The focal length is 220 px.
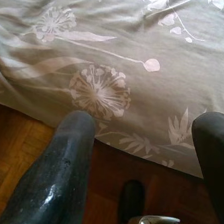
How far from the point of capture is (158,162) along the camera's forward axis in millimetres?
376

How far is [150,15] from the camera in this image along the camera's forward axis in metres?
0.31

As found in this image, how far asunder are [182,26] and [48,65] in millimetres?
196

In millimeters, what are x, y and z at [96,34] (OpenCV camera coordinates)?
(-21, -106, 302)

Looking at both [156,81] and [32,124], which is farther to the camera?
[32,124]

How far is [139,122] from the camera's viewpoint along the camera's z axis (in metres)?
0.31

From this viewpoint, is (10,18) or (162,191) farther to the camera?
(162,191)

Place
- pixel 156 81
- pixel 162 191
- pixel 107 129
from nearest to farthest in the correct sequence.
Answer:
pixel 156 81, pixel 107 129, pixel 162 191

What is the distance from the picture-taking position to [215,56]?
0.29 metres

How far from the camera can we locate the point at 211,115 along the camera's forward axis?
0.10m

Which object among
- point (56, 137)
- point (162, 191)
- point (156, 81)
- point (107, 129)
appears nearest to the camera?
point (56, 137)

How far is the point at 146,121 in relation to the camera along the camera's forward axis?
0.994 feet

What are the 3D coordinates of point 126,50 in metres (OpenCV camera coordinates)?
(0.020, -0.084, 0.298)

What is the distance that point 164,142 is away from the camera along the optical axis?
12.37 inches

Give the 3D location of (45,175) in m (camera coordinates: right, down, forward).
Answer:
(-0.018, 0.017, 0.060)

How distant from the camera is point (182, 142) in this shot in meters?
0.30

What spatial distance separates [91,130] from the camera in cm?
9.5

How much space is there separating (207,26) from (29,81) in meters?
0.27

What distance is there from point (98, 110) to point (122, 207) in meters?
0.46

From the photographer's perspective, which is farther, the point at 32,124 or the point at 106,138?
the point at 32,124

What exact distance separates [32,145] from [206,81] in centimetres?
61.0

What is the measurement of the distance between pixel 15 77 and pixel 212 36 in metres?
0.28

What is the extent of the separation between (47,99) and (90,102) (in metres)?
0.07
